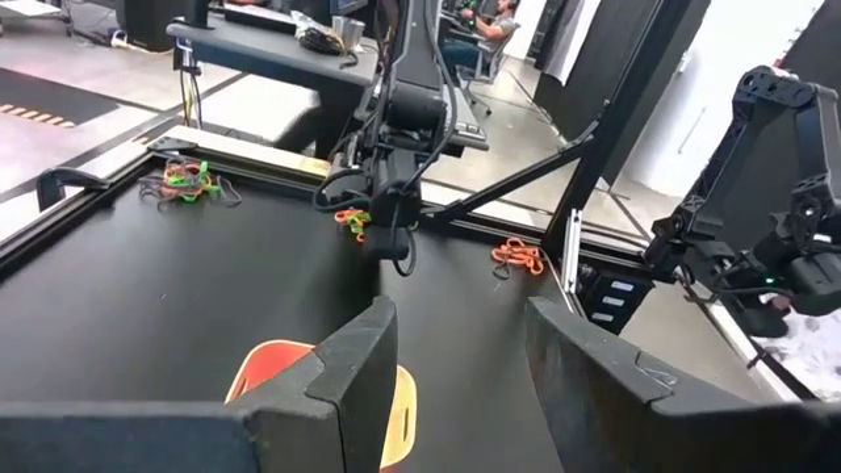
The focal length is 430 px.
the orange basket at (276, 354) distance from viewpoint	39cm
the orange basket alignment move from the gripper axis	15cm to the left, then 18cm down
